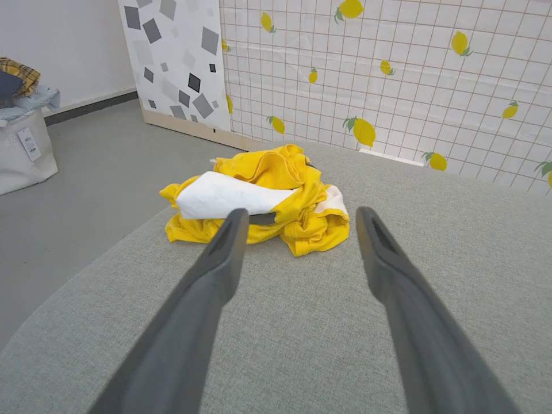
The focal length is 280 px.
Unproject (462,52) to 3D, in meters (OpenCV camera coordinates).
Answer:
(0.497, -0.415, 0.693)

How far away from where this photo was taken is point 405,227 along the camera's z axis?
30.4 cm

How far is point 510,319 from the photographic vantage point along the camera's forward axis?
214 mm

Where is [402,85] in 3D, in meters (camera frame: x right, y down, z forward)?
(0.383, -0.367, 0.808)

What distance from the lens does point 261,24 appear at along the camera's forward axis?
0.91 meters

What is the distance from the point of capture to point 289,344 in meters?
0.21

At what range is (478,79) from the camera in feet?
2.32

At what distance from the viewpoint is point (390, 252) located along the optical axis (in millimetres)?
83

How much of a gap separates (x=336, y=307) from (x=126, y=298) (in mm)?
185

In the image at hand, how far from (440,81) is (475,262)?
0.70m

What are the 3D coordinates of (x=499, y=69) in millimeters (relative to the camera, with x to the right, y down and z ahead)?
(589, -361, 674)

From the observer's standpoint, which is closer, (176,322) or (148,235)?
(176,322)

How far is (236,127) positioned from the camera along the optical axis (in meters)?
1.20

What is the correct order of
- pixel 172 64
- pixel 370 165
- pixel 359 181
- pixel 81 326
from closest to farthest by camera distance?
pixel 81 326 → pixel 359 181 → pixel 370 165 → pixel 172 64

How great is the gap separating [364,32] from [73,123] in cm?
155.5

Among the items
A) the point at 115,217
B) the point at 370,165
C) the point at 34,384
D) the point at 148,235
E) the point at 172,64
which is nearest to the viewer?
the point at 34,384

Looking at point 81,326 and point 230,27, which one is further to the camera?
point 230,27

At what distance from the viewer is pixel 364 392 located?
186mm

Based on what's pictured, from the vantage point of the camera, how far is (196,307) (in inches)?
2.84

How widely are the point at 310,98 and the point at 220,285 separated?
98.4cm

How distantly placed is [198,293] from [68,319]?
24.7cm

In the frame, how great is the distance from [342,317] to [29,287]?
83.2 centimetres

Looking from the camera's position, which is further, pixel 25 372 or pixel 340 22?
pixel 340 22
